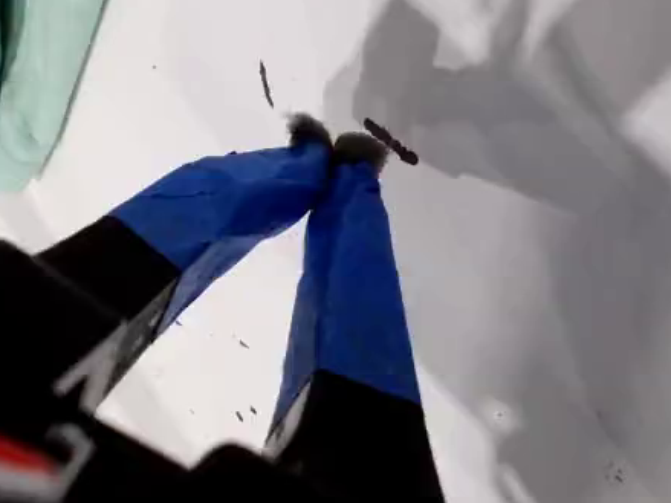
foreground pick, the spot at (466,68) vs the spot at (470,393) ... the spot at (466,68)
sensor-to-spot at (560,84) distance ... 5.5 inches
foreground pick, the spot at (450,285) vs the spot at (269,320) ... the spot at (450,285)
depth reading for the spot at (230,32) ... 7.8 inches
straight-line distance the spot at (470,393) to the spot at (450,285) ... 1.1 inches
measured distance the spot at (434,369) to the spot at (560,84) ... 3.0 inches
